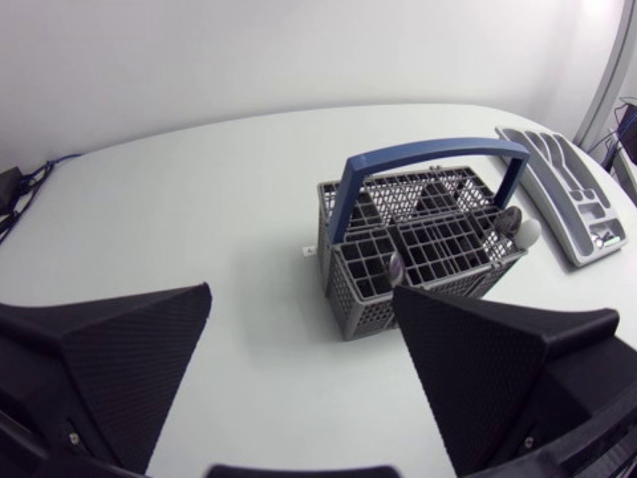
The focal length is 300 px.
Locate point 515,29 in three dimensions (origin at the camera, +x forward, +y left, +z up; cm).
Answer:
(58.7, -60.5, 60.1)

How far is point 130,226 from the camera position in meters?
0.435

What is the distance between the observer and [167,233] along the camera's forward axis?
1.418 feet

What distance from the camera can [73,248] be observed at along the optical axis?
403 millimetres

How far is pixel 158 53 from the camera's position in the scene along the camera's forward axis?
18.34 inches

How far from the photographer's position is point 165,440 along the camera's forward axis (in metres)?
0.206

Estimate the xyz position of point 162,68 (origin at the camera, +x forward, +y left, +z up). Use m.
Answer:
(0.493, 0.324, 0.353)

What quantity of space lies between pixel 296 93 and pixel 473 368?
0.680 meters

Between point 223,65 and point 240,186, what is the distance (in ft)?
0.940

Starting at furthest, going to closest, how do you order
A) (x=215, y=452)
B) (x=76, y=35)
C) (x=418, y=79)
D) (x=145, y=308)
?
1. (x=418, y=79)
2. (x=76, y=35)
3. (x=215, y=452)
4. (x=145, y=308)

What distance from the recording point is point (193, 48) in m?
0.486

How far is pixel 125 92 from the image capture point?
498mm

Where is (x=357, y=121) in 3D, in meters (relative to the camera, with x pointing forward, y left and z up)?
(0.624, -0.089, 0.258)

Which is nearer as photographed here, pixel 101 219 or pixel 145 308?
pixel 145 308

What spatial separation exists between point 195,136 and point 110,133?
9.00 inches

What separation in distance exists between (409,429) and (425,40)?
777 mm

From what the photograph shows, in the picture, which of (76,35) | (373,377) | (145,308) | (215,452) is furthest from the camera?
(76,35)

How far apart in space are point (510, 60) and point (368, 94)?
50.2 cm

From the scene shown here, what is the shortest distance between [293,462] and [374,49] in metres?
0.754

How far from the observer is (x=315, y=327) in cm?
37.9

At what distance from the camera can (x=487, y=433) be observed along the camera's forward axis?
5.6 centimetres

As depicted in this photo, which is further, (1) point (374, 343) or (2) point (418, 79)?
(2) point (418, 79)
